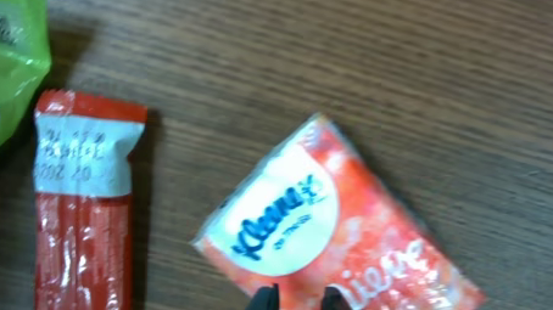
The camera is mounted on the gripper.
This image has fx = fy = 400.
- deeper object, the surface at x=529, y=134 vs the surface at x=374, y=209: the surface at x=529, y=134
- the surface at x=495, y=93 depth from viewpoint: 13.2 centimeters
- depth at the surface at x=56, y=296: 13.0 centimeters
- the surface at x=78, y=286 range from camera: 12.9 centimeters
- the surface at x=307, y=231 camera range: 11.0 centimeters
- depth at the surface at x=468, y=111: 13.2 centimeters
